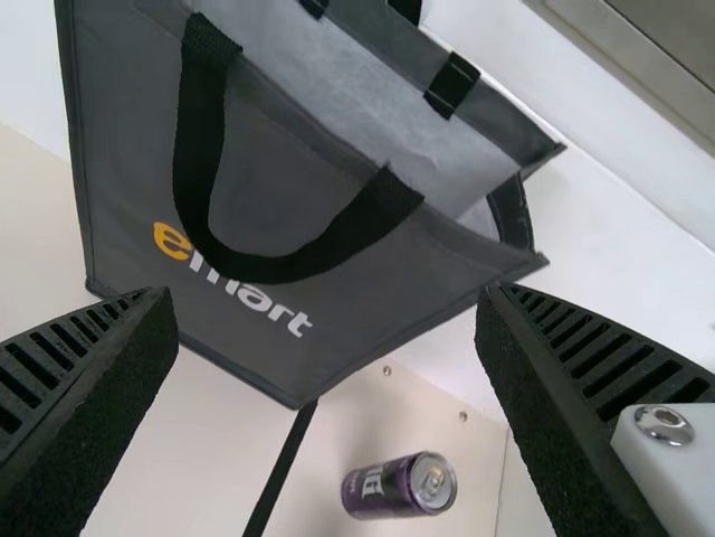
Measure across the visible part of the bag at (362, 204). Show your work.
Real size: about 36.6 cm
Edge pixels: (77, 204), (523, 204)
Size in the image = 523 - 77 = 446 px
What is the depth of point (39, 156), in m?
0.548
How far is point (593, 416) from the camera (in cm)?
6.9
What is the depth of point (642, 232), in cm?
37.7
